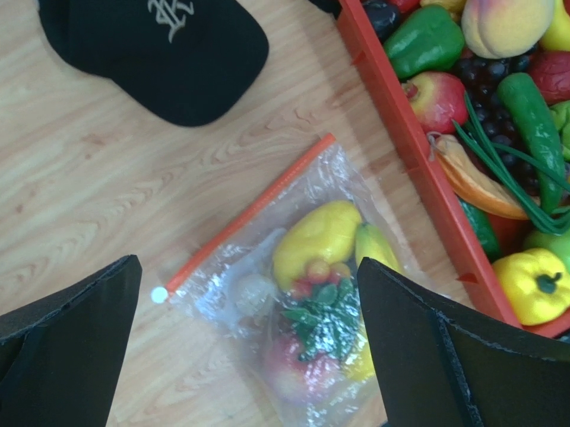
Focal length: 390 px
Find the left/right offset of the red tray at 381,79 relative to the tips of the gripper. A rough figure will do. 0.13m right
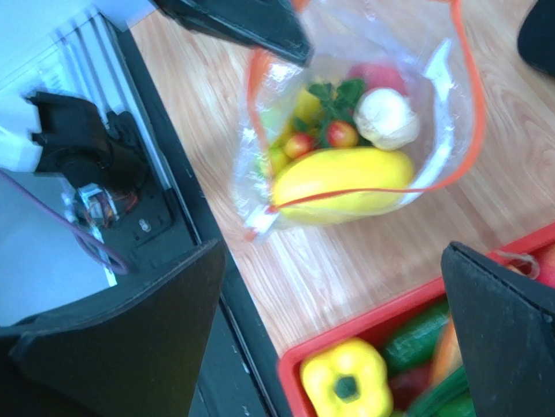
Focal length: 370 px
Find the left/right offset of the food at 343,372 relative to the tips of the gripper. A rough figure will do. 0.01m right
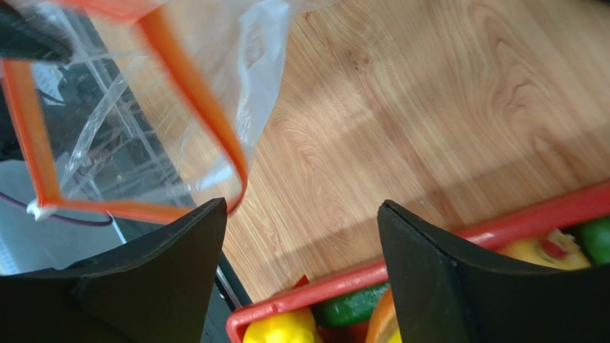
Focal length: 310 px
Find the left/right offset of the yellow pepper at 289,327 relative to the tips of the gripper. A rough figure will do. 0.01m left
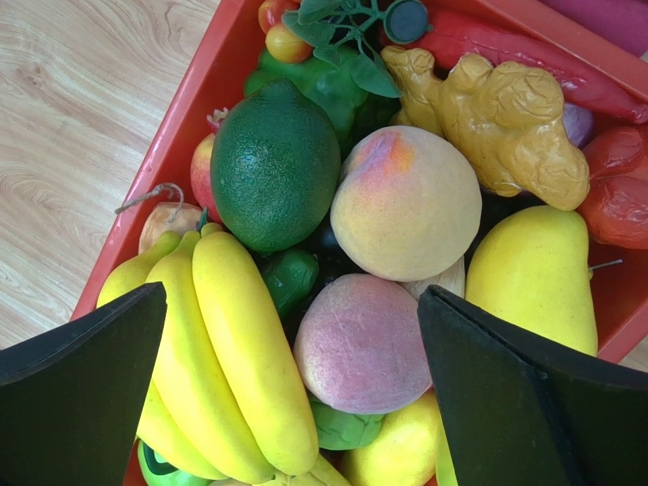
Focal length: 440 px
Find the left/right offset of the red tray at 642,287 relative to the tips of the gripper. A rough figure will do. 0.19m right
